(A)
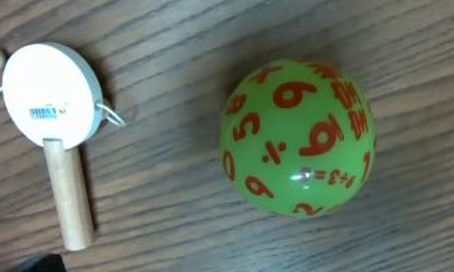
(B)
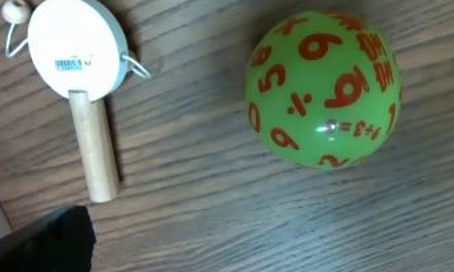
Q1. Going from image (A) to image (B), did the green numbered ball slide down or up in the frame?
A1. up

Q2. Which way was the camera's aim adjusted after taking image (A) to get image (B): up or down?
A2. down

